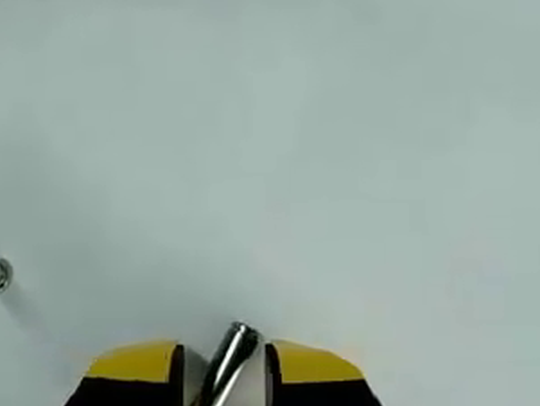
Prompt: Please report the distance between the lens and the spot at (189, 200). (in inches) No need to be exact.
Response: Approximately 6 inches.

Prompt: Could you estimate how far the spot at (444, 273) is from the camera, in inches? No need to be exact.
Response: The camera is 6 inches from the spot at (444, 273).

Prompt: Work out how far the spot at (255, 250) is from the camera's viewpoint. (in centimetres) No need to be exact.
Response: Its depth is about 15 centimetres.

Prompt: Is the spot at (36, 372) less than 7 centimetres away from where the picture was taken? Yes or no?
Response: no

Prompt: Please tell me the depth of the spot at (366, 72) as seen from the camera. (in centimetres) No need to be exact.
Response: Its depth is about 19 centimetres.

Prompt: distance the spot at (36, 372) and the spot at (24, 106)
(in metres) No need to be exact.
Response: About 0.15 metres apart.

